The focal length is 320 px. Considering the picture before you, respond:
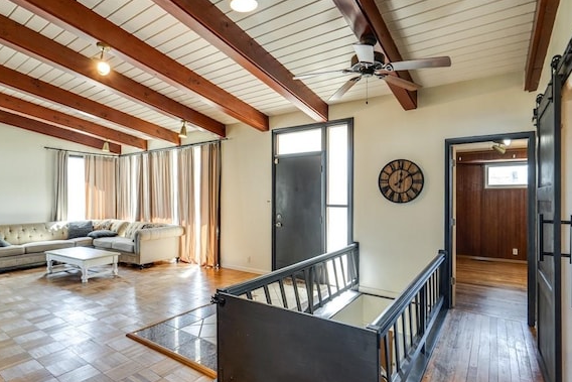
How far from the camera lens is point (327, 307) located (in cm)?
375

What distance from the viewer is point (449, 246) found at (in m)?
3.84

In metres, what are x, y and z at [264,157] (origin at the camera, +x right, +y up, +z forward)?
(-0.38, 0.58, 5.61)

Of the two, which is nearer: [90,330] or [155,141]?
[90,330]

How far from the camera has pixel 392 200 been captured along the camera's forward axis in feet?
13.8

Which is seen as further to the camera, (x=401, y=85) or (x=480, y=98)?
(x=480, y=98)

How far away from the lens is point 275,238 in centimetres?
540

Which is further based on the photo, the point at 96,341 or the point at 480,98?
the point at 480,98

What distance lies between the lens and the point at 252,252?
5753 millimetres

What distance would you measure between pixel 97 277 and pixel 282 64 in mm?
4611

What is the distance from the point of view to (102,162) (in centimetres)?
807

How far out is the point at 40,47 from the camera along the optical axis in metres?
3.49

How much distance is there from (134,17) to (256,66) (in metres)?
1.19

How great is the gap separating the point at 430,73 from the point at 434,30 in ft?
2.92

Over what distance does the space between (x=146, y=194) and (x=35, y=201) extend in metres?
2.27

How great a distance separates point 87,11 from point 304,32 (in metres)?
1.98

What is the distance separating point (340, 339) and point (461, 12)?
8.67 ft

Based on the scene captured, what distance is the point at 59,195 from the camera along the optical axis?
7.34m

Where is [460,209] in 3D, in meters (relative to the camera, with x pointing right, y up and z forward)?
(3.80, -0.40, 6.77)

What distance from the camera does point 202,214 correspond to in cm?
636

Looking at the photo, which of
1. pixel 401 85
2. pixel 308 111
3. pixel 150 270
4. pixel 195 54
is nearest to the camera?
pixel 401 85

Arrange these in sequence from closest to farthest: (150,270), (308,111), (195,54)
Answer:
(195,54) < (308,111) < (150,270)

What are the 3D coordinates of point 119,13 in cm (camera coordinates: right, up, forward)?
(-153, 163, 299)
